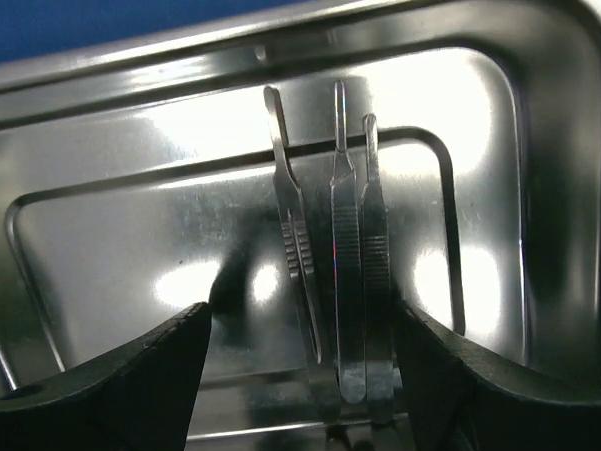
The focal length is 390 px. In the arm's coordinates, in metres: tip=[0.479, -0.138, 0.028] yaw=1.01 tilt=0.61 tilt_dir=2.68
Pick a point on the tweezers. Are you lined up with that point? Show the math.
Tweezers: at (320, 365)
Spot straight below the gripper: (303, 300)
Error right in the picture ≈ 0.006 m
Error up in the picture ≈ -0.029 m
Picture right, in the arm's axes = (cos(yaw), sin(yaw)) = (cos(1.01), sin(1.01)) = (0.532, 0.847)
Picture up, in the arm's axes = (-sin(yaw), cos(yaw)) = (-0.847, 0.532)
Move = error right × picture right + error up × picture up = 0.006 × (0.532, 0.847) + (-0.029) × (-0.847, 0.532) = (0.028, -0.010) m
Goal = tip + move = (0.479, -0.138) + (0.028, -0.010) = (0.507, -0.148) m
Length of the move = √(0.028² + (-0.010)²) = 0.030 m
Lined up (within 0.02 m)? 0.030 ≥ 0.02, so no
